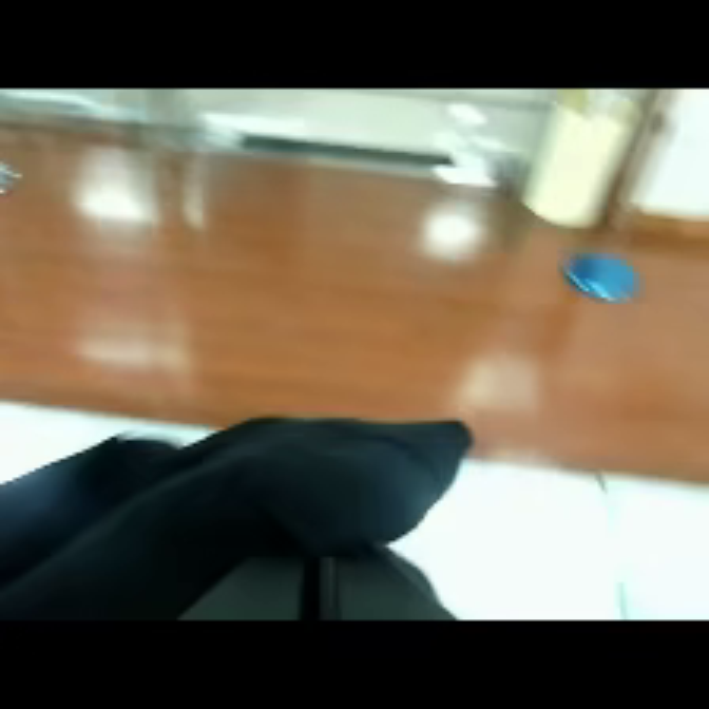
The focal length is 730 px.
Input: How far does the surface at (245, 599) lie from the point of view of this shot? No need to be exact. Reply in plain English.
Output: The surface at (245, 599) lies at roughly 137 millimeters from the camera.
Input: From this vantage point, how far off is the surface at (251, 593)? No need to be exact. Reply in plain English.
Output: The distance from the camera to the surface at (251, 593) comes out to 141 millimeters.
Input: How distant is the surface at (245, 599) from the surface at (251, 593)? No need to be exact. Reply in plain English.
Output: The vector from the surface at (251, 593) to the surface at (245, 599) has a length of 3 millimeters.
